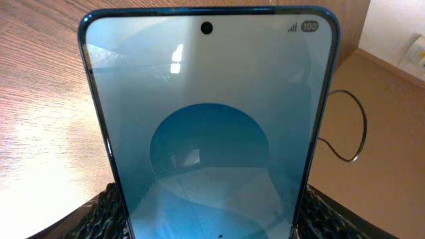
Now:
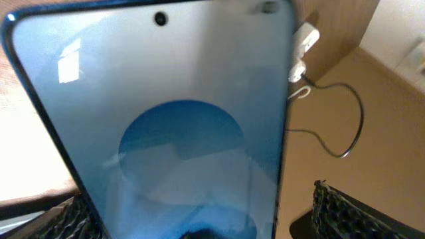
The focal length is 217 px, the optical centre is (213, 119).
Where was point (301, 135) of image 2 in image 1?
hidden
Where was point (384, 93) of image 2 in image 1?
[390, 91]
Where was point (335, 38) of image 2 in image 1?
hidden
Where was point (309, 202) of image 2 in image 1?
hidden
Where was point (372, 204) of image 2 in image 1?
[393, 205]
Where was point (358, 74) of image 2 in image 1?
[361, 75]
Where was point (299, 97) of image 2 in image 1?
hidden
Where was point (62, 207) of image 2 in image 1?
on the gripper
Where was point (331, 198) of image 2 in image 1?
on the gripper
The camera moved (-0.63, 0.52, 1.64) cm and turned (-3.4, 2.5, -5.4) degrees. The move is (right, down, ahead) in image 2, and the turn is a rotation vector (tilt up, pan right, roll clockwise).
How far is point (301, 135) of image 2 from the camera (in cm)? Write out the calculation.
In image 1: hidden, so can't triangulate
Depth by eye ~ 81.0 cm
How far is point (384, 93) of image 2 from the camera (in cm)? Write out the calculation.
In image 1: (390, 91)
Lens distortion: small
Corrected for the turn = (390, 91) rotated by (3.4, -2.5, 5.4) degrees = (378, 95)
Disparity in x = 378 - 384 = -6 px, too small to triangulate
Depth by eye ~ 72.7 cm
